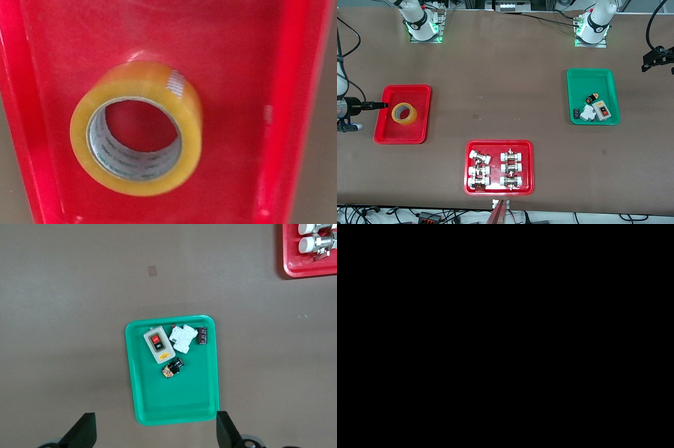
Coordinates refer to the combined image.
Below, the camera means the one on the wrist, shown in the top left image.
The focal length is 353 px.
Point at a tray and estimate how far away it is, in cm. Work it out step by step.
Location: (234, 37)
Opposite edges: (3, 101), (313, 101)
Size in the image = 313 - 3 = 310 px
Real size: about 26.5 cm
Depth = focal length * real size / size in the image = 353 * 26.5 / 310 = 30.2 cm
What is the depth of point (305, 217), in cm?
36.0
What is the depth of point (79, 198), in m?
0.41
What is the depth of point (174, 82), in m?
0.28
